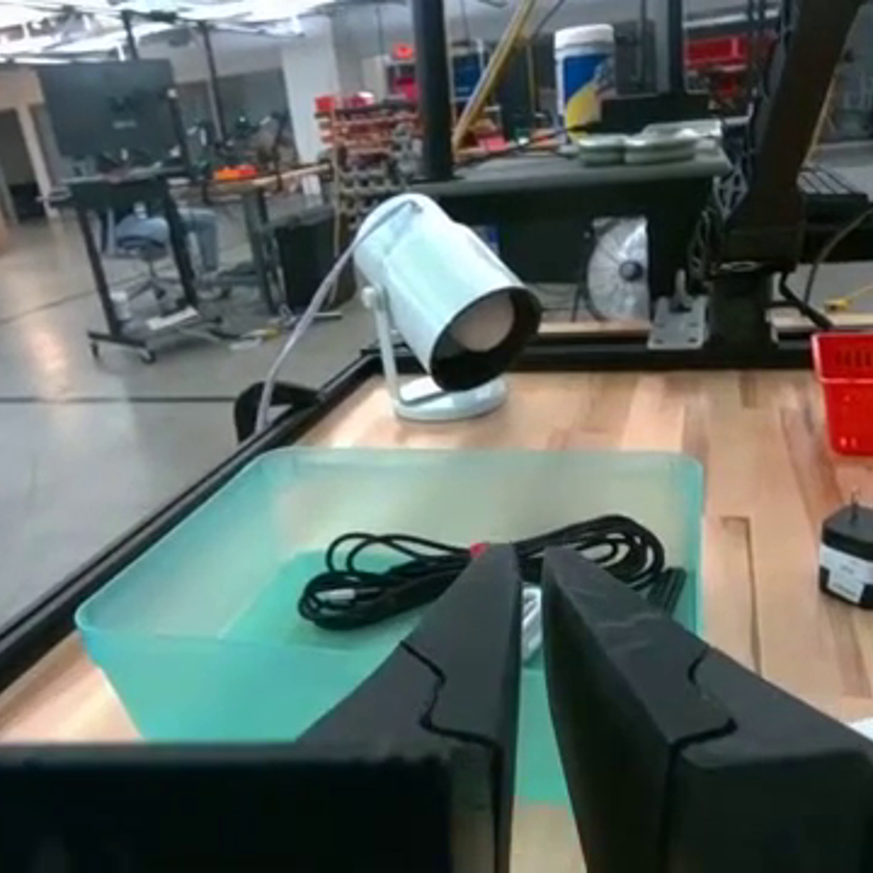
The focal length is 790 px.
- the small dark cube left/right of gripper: right
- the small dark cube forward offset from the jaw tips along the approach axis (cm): 26.6
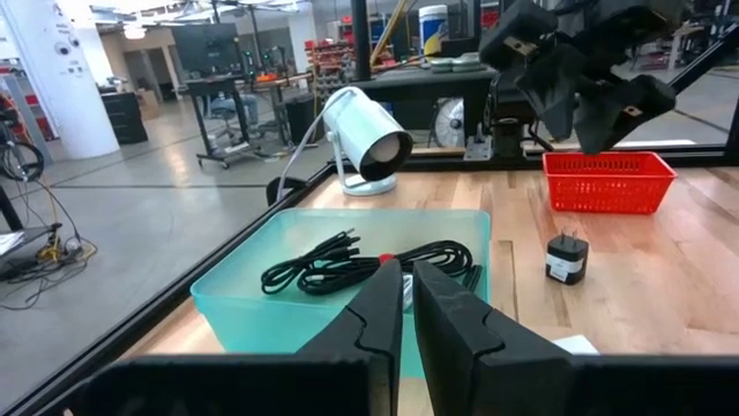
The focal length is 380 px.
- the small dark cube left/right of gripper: right
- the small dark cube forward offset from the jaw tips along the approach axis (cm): 26.5
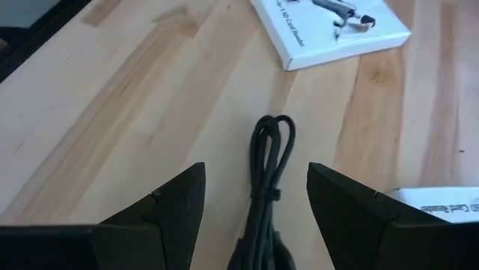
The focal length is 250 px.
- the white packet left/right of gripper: right
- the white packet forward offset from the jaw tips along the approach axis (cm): 12.5
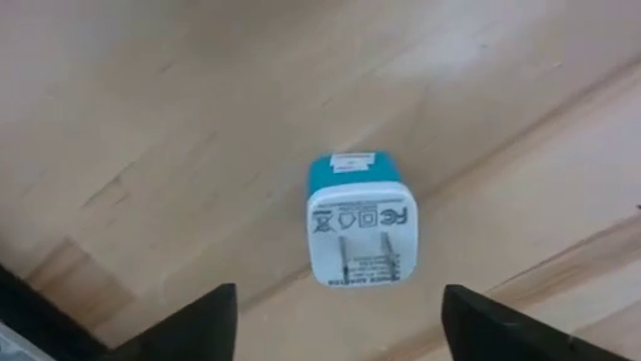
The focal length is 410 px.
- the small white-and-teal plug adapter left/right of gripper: right
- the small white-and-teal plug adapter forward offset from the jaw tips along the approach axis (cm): 5.8
